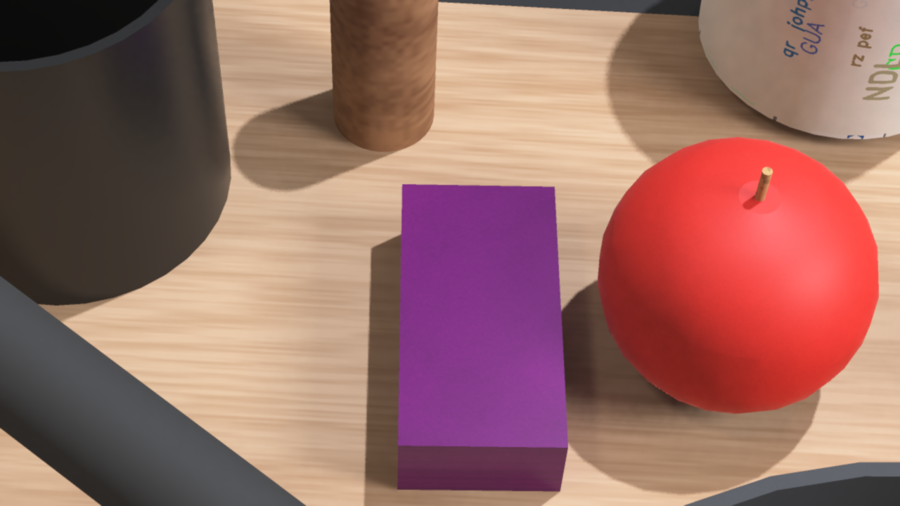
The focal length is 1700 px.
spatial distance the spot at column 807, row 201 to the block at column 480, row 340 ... 9cm
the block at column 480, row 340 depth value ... 44cm
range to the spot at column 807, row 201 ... 41cm
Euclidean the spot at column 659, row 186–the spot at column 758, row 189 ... 3cm
